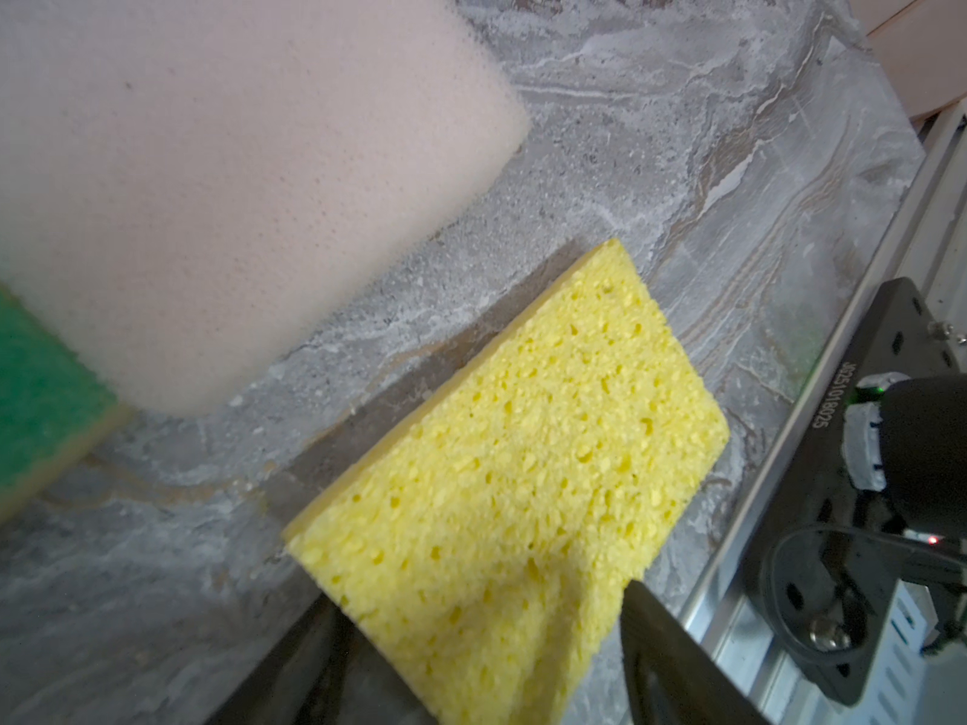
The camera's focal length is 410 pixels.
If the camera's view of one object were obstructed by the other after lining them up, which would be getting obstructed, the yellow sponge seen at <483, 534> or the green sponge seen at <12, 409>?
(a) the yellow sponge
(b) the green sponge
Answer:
(a) the yellow sponge
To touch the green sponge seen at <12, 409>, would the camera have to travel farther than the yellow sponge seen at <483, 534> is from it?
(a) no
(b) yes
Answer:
(a) no
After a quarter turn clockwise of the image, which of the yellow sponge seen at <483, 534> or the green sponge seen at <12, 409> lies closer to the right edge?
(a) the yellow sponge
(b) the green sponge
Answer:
(b) the green sponge
